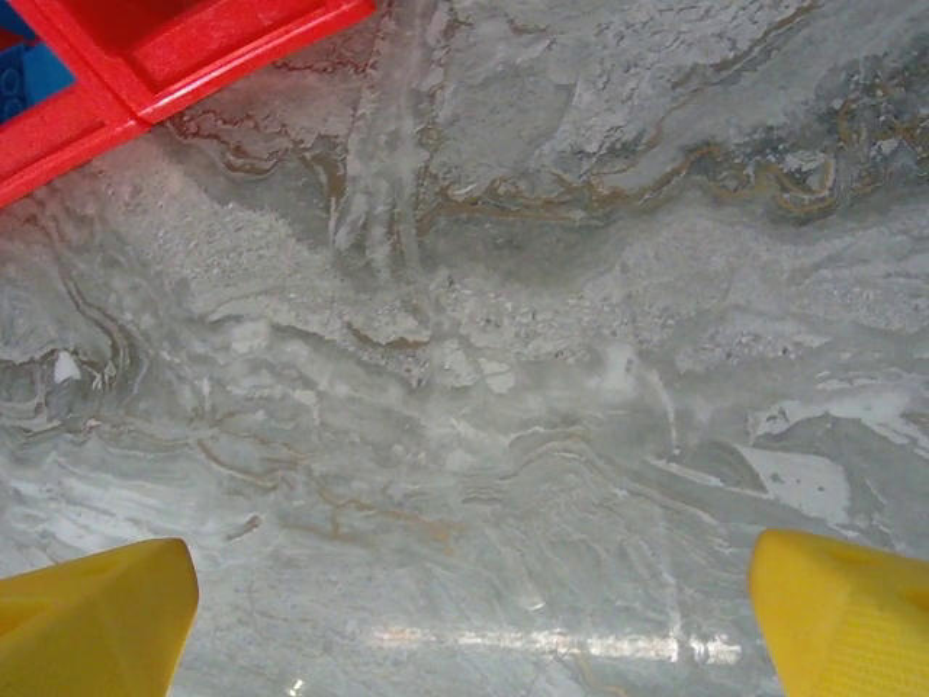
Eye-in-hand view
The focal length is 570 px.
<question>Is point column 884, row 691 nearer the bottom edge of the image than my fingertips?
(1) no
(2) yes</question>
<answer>(2) yes</answer>
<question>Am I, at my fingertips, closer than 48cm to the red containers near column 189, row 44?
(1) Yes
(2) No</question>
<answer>(1) Yes</answer>
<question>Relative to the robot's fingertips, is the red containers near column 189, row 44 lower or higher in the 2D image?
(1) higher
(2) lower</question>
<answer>(1) higher</answer>
